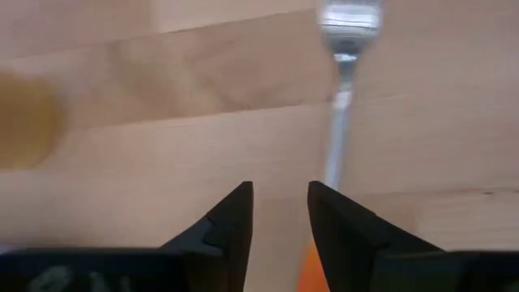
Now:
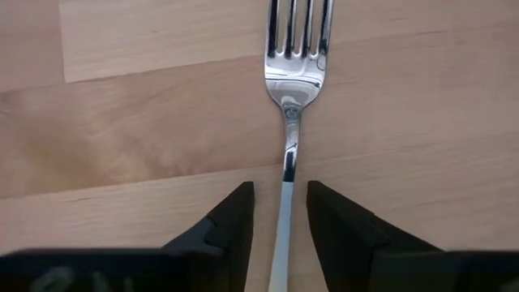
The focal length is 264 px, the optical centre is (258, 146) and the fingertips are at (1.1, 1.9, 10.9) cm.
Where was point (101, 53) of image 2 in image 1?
[186, 9]
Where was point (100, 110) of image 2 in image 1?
[183, 55]
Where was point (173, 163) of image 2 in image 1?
[238, 100]
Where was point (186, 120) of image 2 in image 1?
[251, 64]
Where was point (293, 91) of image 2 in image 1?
[347, 37]
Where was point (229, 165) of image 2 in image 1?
[284, 103]
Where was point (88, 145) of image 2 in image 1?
[171, 83]
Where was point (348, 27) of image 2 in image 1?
out of view
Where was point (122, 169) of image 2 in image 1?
[197, 103]
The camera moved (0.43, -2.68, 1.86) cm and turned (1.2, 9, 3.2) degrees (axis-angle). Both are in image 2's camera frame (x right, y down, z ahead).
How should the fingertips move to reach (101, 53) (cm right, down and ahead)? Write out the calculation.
Same point in image 1: (186, 9)
Lens distortion: small
With the camera's turn undone = (186, 9) rotated by (-1.2, -9, -3.2) degrees = (132, 14)
Disparity in y = 14 - 53 = -39 px
Pixels from centre = 14 - 146 = -132 px
Depth = (focal length · move down - pixels from centre · move ahead) / disparity = (264 · (-2.68) - (-132) · 1.86) / (-39) = (-707.52 - (-245.52)) / (-39) = -462 / (-39) = 11.8 cm
Right of the camera = (x - centre x) · depth / focal length = (101 - 258) · 11.8 / 264 = -7.0 cm
Down from the camera = (y - centre y) · depth / focal length = (53 - 146) · 11.8 / 264 = -4.2 cm
From the fingertips = (right, down, depth) - fingertips = (-7.0, -4.2, 11.8) - (1.1, 1.9, 10.9) = (-8.1, -6.1, 0.9) cm
Between the fingers? no
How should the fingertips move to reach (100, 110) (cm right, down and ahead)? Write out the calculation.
Same point in image 1: (183, 55)
Lens distortion: small
With the camera's turn undone = (183, 55) rotated by (-1.2, -9, -3.2) degrees = (131, 62)
Disparity in y = 62 - 110 = -48 px
Pixels from centre = 62 - 146 = -84 px
Depth = (focal length · move down - pixels from centre · move ahead) / disparity = (264 · (-2.68) - (-84) · 1.86) / (-48) = (-707.52 - (-156.24)) / (-48) = -551.28 / (-48) = 11.5 cm
Right of the camera = (x - centre x) · depth / focal length = (100 - 258) · 11.5 / 264 = -6.9 cm
Down from the camera = (y - centre y) · depth / focal length = (110 - 146) · 11.5 / 264 = -1.6 cm
From the fingertips = (right, down, depth) - fingertips = (-6.9, -1.6, 11.5) - (1.1, 1.9, 10.9) = (-8.0, -3.5, 0.6) cm
Between the fingers? no
